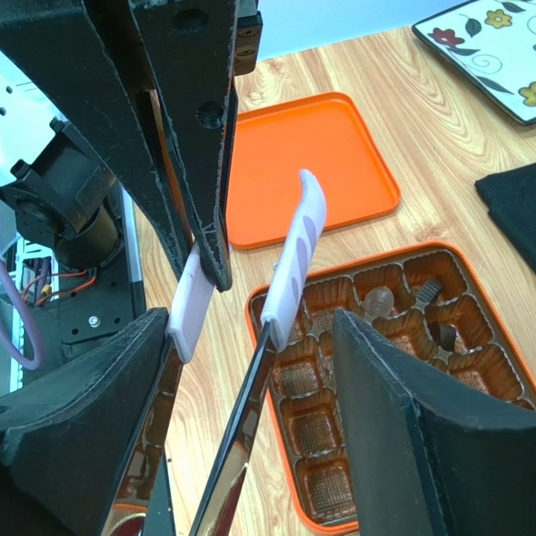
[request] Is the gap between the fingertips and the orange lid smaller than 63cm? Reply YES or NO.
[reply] YES
